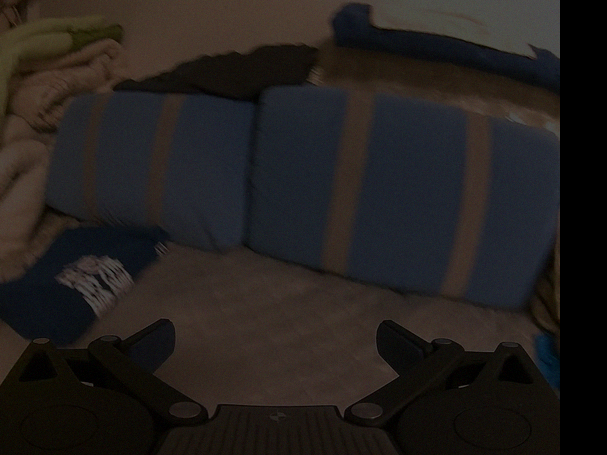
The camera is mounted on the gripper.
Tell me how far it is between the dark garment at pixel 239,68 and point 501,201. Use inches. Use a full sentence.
The segment joining the dark garment at pixel 239,68 and point 501,201 has a length of 21.9 inches.
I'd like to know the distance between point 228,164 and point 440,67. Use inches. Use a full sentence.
Point 440,67 lies at a distance from point 228,164 of about 17.9 inches.
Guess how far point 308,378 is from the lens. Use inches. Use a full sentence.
The camera is separated from point 308,378 by 14.7 inches.
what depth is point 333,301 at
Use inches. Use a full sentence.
The distance between the lens and point 333,301 is 19.8 inches.
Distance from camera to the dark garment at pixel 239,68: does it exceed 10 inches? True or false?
true
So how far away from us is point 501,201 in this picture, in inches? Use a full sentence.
The depth of point 501,201 is 15.8 inches.
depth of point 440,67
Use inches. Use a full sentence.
Seen from the camera, point 440,67 lies at a depth of 18.7 inches.
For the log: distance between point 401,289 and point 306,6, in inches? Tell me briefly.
Straight-line distance, point 401,289 to point 306,6: 28.5 inches.
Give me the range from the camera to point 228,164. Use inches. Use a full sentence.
The camera sees point 228,164 at a depth of 22.6 inches.
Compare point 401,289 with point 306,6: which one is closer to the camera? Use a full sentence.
Checking point 401,289 against point 306,6, the one with less depth is point 401,289.
